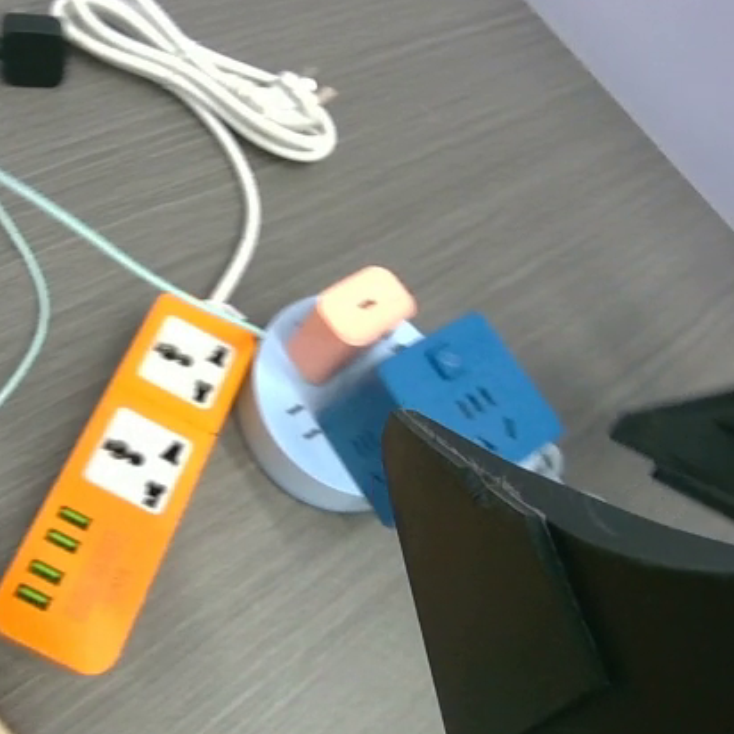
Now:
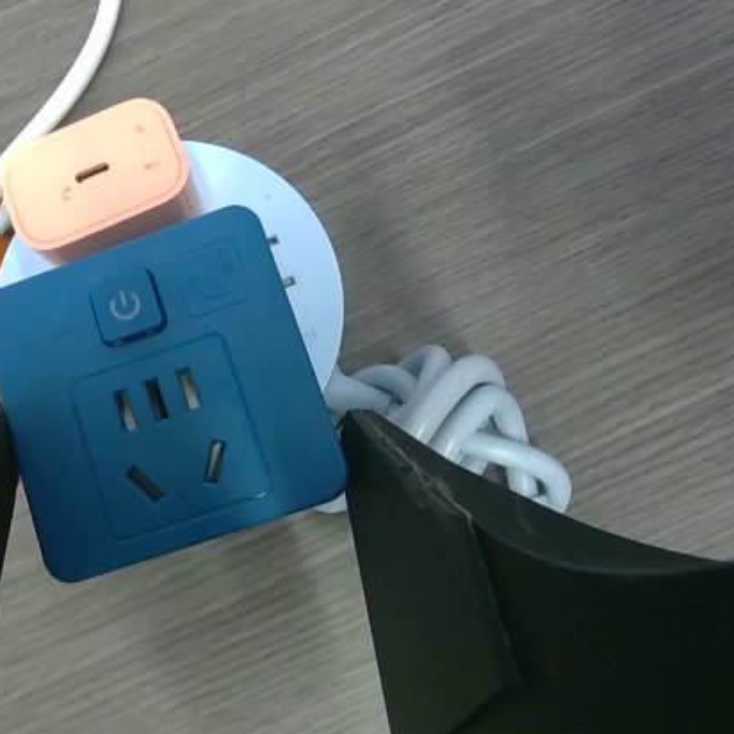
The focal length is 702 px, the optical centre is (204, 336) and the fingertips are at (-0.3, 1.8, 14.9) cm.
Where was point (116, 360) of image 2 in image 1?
[452, 386]
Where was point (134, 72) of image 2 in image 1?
[272, 244]
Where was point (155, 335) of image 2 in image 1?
[465, 373]
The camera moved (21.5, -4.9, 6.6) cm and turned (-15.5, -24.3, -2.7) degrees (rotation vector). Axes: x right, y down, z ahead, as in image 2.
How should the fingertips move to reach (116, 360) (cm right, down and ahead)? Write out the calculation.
Same point in image 1: (452, 386)
Lens distortion: small
With the camera's turn undone = (452, 386) rotated by (15.5, 24.3, 2.7) degrees = (888, 201)
Disparity in x = 888 - 116 = 772 px
Pixels from centre = 888 - 204 = 684 px
Depth = (focal length * move right - pixels from centre * move ahead) / disparity = (702 * 21.5 - 684 * 6.6) / 772 = (15093 - 4514.4) / 772 = 10578.6 / 772 = 13.7 cm
Right of the camera = (x - centre x) * depth / focal length = (116 - 204) * 13.7 / 702 = -1.7 cm
Down from the camera = (y - centre y) * depth / focal length = (360 - 336) * 13.7 / 702 = 0.5 cm
Offset = (right, down, depth) - fingertips = (-1.7, 0.5, 13.7) - (-0.3, 1.8, 14.9) = (-1.4, -1.3, -1.2) cm
Is that point where the fingertips would close? maybe
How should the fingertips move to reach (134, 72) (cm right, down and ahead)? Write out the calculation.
Same point in image 1: (272, 244)
Lens distortion: small
With the camera's turn undone = (272, 244) rotated by (15.5, 24.3, 2.7) degrees = (641, 16)
Disparity in x = 641 - 134 = 507 px
Pixels from centre = 641 - 204 = 437 px
Depth = (focal length * move right - pixels from centre * move ahead) / disparity = (702 * 21.5 - 437 * 6.6) / 507 = (15093 - 2884.2) / 507 = 12208.8 / 507 = 24.1 cm
Right of the camera = (x - centre x) * depth / focal length = (134 - 204) * 24.1 / 702 = -2.4 cm
Down from the camera = (y - centre y) * depth / focal length = (72 - 336) * 24.1 / 702 = -9.1 cm
Offset = (right, down, depth) - fingertips = (-2.4, -9.1, 24.1) - (-0.3, 1.8, 14.9) = (-2.1, -10.9, 9.2) cm
Is that point where the fingertips would close? no
